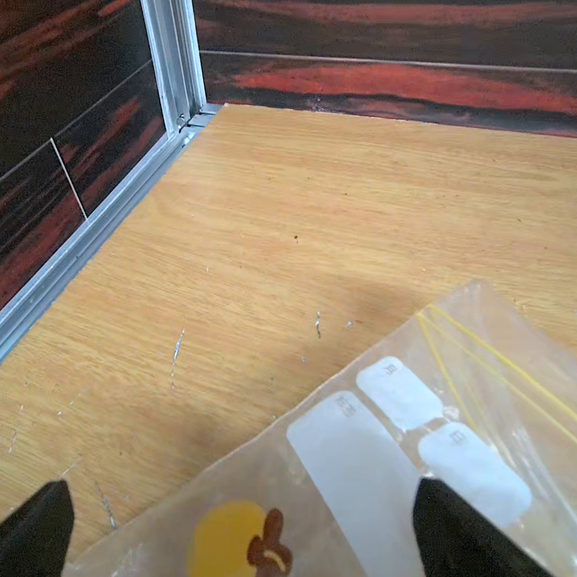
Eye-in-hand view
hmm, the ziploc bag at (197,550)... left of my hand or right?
left
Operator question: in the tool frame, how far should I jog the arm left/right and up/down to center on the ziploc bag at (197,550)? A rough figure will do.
left by 2 cm; down by 7 cm
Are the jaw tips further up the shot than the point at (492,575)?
yes
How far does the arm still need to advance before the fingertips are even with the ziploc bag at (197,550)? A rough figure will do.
3 cm
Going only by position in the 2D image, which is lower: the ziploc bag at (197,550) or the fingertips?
the ziploc bag at (197,550)
